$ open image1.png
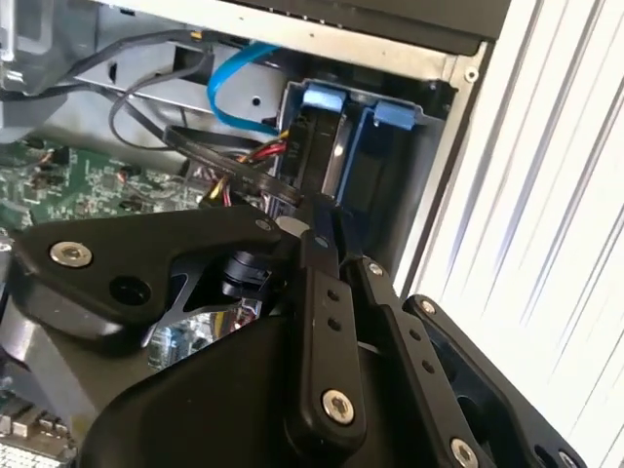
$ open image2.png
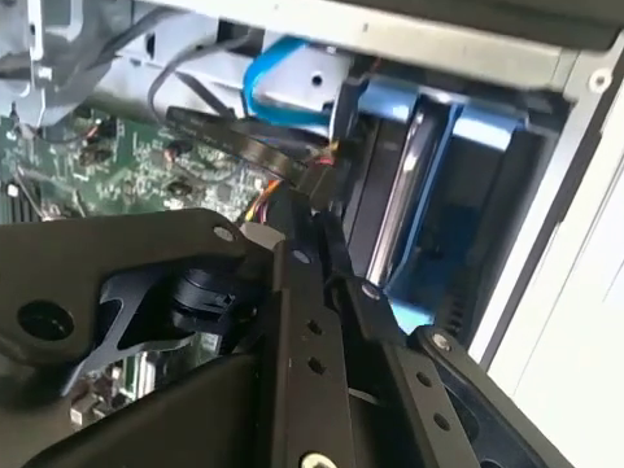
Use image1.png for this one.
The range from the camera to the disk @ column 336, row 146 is seven inches.
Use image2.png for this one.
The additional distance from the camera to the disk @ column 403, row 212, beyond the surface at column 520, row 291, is one inch.
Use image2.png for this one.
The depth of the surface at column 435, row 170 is eight inches.
